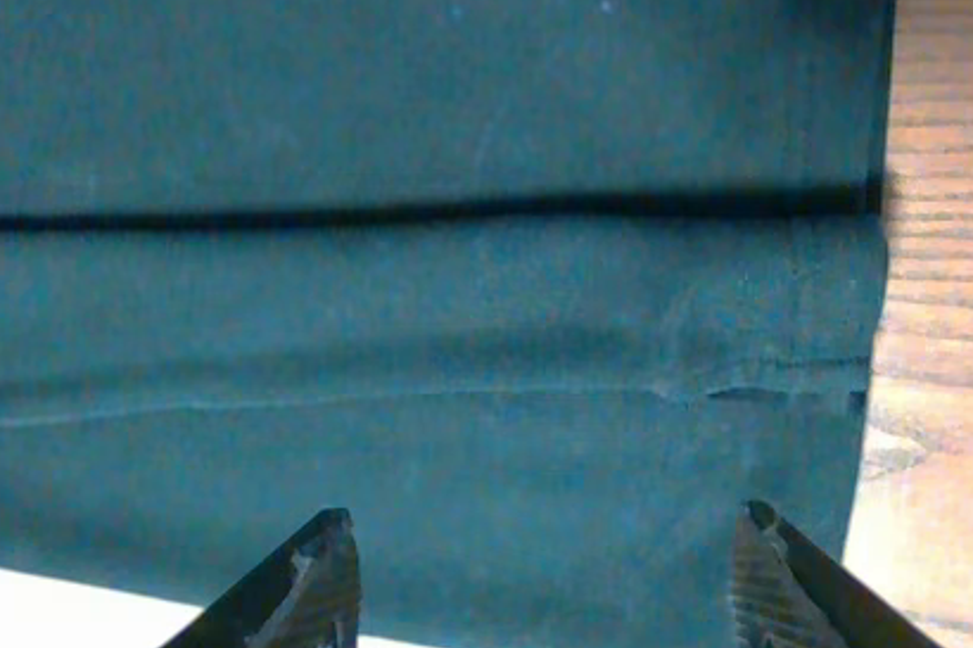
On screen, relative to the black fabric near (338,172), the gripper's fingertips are lower.
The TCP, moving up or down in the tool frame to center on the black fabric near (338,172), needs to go 1.1 cm up.
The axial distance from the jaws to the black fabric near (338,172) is 13.6 cm.
